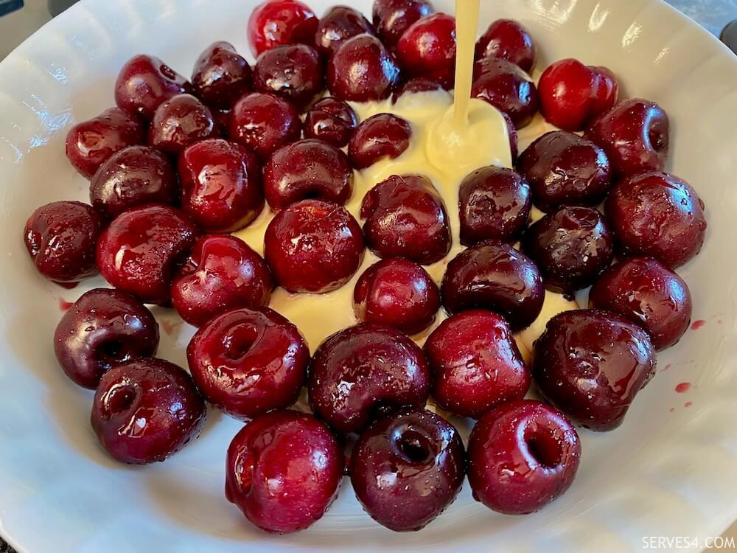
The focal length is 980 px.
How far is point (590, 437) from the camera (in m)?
0.210
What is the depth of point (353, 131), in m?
0.250
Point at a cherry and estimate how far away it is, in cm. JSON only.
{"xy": [592, 366], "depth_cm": 20.1}
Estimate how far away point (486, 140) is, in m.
0.239
